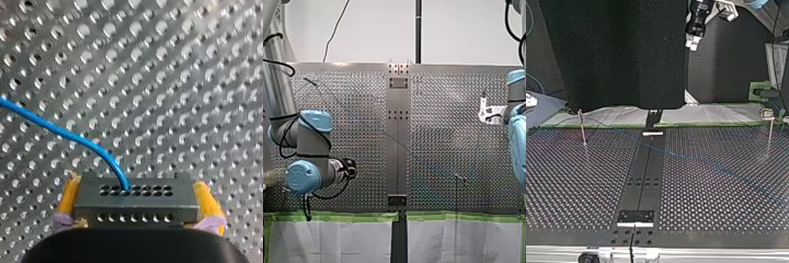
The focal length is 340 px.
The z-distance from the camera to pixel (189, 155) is 30.2 cm.
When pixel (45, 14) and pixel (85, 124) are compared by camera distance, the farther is pixel (85, 124).
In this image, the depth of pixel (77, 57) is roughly 26.2 cm.
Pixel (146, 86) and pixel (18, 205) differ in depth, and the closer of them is pixel (146, 86).
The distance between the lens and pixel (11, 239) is 34.4 cm.
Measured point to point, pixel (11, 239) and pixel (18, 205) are 4.5 cm apart.
